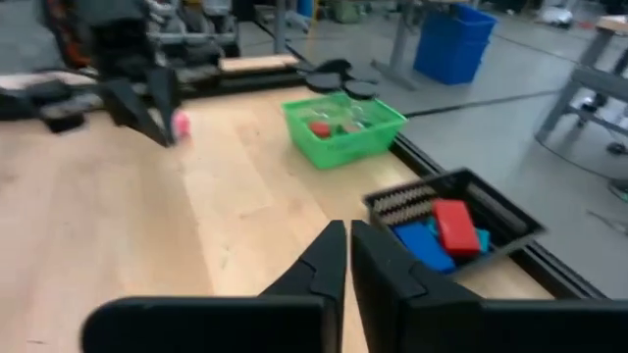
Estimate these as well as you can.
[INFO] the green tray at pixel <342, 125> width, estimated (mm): 98
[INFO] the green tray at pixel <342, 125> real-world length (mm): 165
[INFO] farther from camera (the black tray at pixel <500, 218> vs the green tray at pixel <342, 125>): green tray
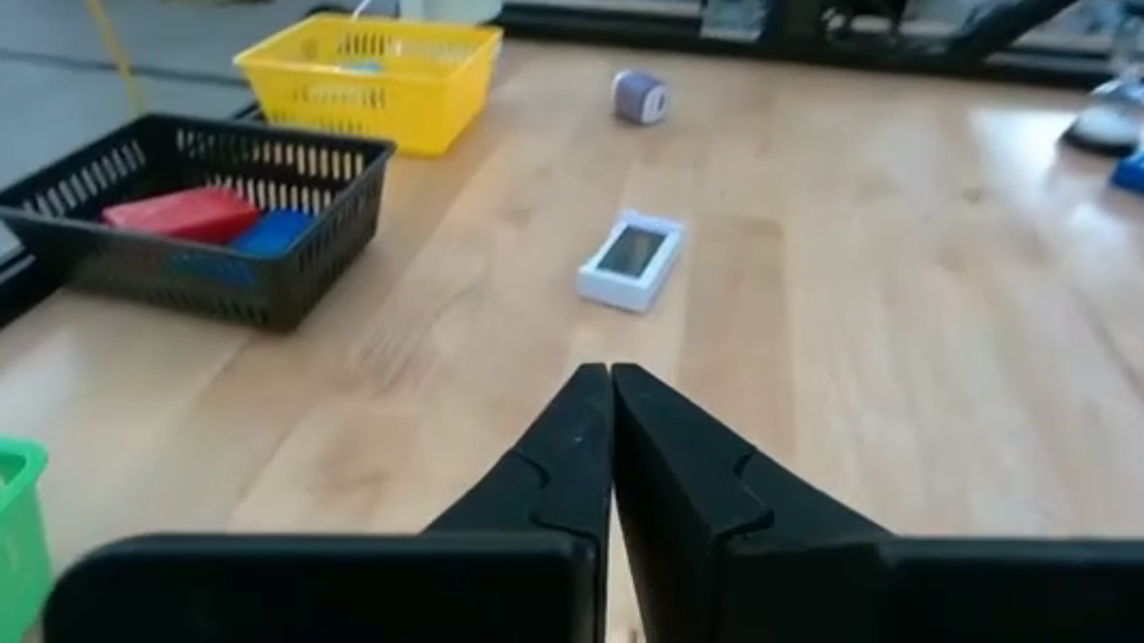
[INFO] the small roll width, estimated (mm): 38
